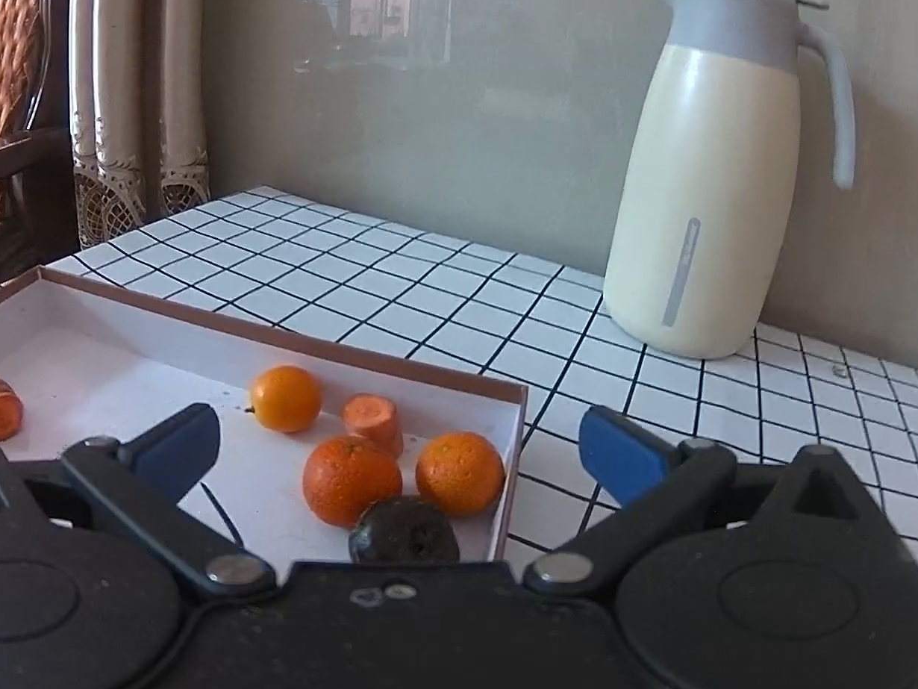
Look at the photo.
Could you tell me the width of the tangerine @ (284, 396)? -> ~3.7 cm
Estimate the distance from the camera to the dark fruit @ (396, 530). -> ~19.8 cm
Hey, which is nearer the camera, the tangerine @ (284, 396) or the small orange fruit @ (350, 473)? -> the small orange fruit
